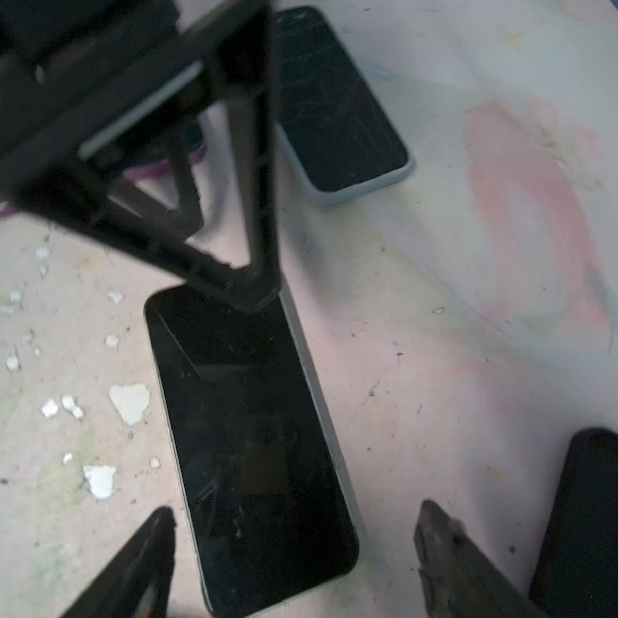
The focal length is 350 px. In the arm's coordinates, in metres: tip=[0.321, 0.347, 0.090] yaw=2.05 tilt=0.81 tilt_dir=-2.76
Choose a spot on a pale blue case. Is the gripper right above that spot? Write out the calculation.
Pale blue case: pixel (340, 106)
Spot straight below the gripper: (270, 493)
Error right in the picture ≈ 0.042 m
Error up in the picture ≈ 0.217 m
Picture right, in the arm's axes = (cos(yaw), sin(yaw)) = (cos(2.05), sin(2.05)) = (-0.461, 0.887)
Picture up, in the arm's axes = (-sin(yaw), cos(yaw)) = (-0.887, -0.461)
Move = error right × picture right + error up × picture up = 0.042 × (-0.461, 0.887) + 0.217 × (-0.887, -0.461) = (-0.212, -0.063) m
New position = tip + move = (0.321, 0.347) + (-0.212, -0.063) = (0.109, 0.284) m
Length of the move = √((-0.212)² + (-0.063)²) = 0.221 m
Lined up (within 0.02 m)? 0.221 ≥ 0.02, so no
